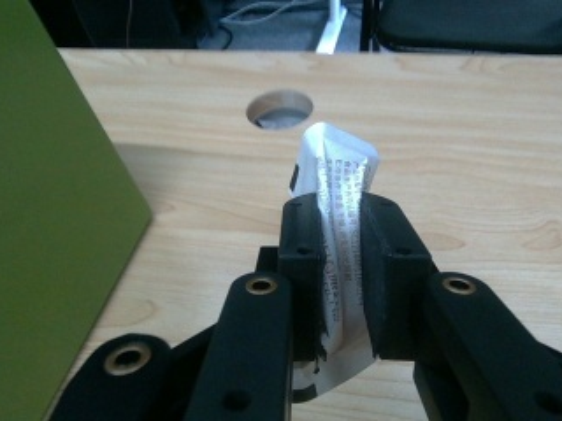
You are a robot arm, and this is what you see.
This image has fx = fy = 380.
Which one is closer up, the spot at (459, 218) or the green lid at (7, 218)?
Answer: The green lid at (7, 218).
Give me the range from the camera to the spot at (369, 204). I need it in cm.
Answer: Approximately 10 centimetres.
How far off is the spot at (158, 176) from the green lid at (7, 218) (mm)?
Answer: Approximately 118 millimetres.
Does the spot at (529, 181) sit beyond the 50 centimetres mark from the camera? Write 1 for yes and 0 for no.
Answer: 0
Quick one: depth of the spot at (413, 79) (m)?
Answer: Approximately 0.29 metres.
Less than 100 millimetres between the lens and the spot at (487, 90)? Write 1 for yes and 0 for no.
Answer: 0
